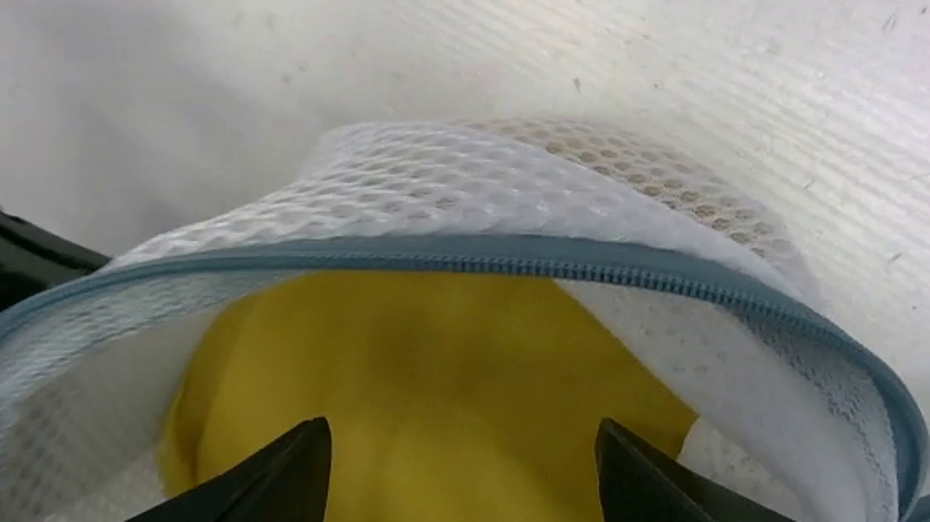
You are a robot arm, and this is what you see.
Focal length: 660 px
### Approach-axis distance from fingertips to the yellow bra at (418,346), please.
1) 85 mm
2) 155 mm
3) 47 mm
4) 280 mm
3

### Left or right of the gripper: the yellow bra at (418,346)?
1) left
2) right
1

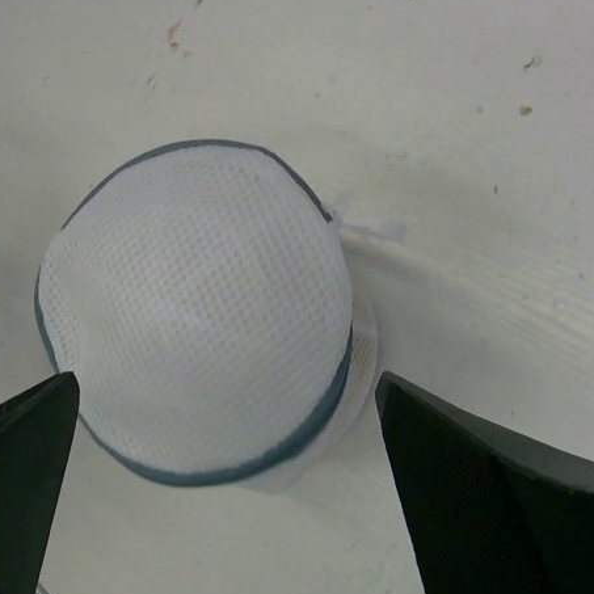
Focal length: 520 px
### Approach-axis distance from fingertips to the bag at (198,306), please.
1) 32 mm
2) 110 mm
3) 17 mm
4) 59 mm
4

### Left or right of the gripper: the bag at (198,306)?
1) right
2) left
2

